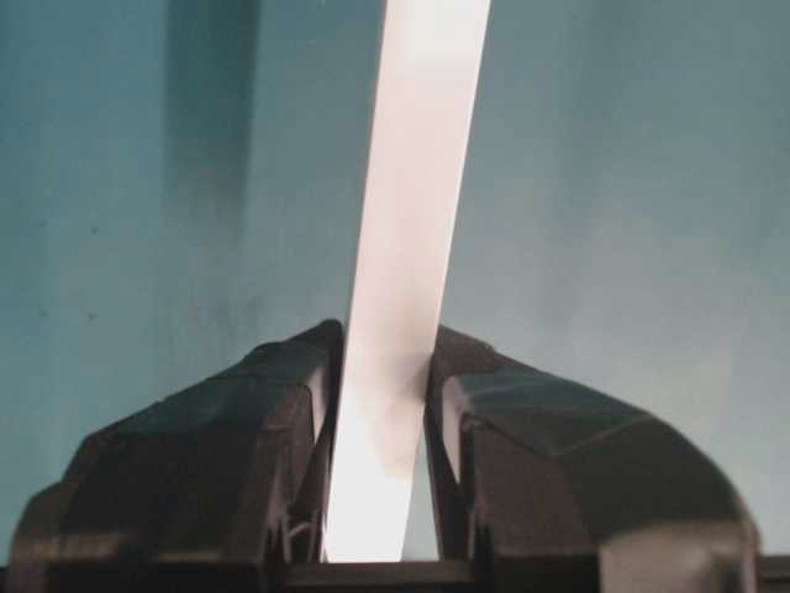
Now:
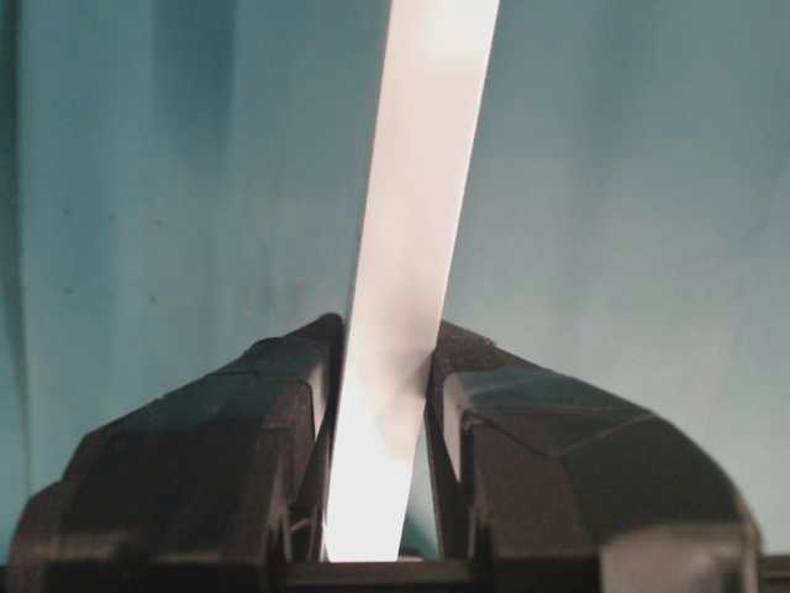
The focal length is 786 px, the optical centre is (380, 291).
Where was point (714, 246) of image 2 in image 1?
[711, 256]
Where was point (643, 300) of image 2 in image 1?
[635, 318]
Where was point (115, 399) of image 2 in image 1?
[44, 440]
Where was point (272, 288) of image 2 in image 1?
[219, 310]
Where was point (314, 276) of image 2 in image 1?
[266, 296]
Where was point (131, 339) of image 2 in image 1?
[60, 370]
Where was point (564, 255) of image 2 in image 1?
[545, 268]
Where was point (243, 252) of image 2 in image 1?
[186, 270]
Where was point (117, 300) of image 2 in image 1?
[44, 327]
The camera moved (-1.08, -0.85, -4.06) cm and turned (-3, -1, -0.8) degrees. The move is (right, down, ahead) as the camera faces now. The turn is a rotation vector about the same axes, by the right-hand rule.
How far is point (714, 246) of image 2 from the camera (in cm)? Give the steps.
In image 1: (711, 256)
Lens distortion: small
Corrected for the turn = (711, 256) rotated by (3, 1, 0.8) degrees = (729, 219)
Shift in y = 219 − 246 = -27 px
Pixels from centre = 219 − 291 = -72 px
Depth = (focal length × move down − pixels from centre × move ahead) ÷ shift = (786 × (-0.85) − (-72) × (-4.06)) ÷ (-27) = (-668.1 − 292.32) ÷ (-27) = -960.42 ÷ (-27) = 35.6 cm
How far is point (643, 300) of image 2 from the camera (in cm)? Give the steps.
In image 1: (635, 318)
Lens distortion: small
Corrected for the turn = (635, 318) rotated by (3, 1, 0.8) degrees = (650, 281)
Shift in y = 281 − 300 = -19 px
Pixels from centre = 281 − 291 = -10 px
Depth = (focal length × move down − pixels from centre × move ahead) ÷ shift = (786 × (-0.85) − (-10) × (-4.06)) ÷ (-19) = (-668.1 − 40.6) ÷ (-19) = -708.7 ÷ (-19) = 37.3 cm
